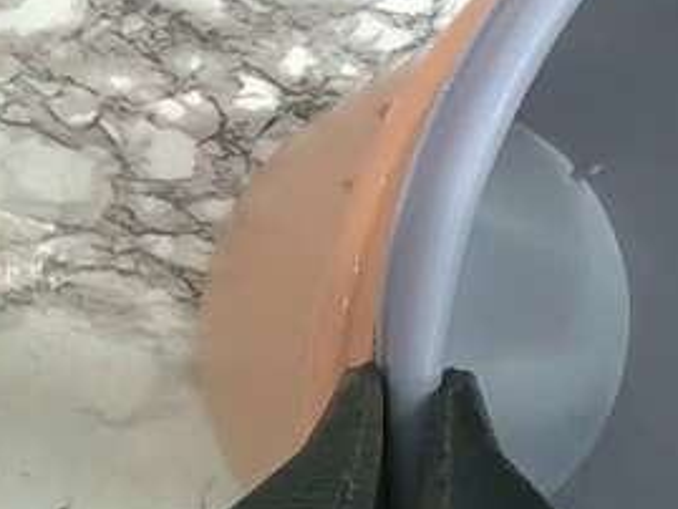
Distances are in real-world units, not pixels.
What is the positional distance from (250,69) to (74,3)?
0.07m

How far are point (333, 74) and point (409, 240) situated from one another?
31.0 centimetres

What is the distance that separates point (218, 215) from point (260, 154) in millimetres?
32

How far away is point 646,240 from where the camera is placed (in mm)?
305

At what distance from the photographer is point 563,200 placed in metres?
0.30

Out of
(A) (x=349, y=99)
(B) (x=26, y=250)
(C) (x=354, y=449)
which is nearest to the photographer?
(C) (x=354, y=449)

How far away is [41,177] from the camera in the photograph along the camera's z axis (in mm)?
399

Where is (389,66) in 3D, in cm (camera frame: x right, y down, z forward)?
(2.3, -8.4, 44.6)

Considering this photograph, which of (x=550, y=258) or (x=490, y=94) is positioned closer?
(x=490, y=94)

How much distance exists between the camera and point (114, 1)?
411 millimetres

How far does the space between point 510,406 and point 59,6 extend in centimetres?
24.1

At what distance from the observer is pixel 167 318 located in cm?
40.9

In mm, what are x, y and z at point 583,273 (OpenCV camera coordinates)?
(77, 6, 306)

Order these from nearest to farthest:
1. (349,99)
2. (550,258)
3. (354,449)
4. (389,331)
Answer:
(354,449) < (389,331) < (550,258) < (349,99)

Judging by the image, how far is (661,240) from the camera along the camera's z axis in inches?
11.93

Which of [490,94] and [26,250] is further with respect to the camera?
[26,250]

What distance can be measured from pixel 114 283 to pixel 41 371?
4.3 cm

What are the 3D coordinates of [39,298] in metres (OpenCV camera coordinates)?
(-0.114, 0.017, 0.395)

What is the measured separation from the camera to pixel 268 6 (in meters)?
0.43

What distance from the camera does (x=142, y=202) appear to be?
40.9 cm

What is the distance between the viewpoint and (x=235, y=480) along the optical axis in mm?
412

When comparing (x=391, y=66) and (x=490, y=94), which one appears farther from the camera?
(x=391, y=66)

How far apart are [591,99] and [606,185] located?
1.53 inches
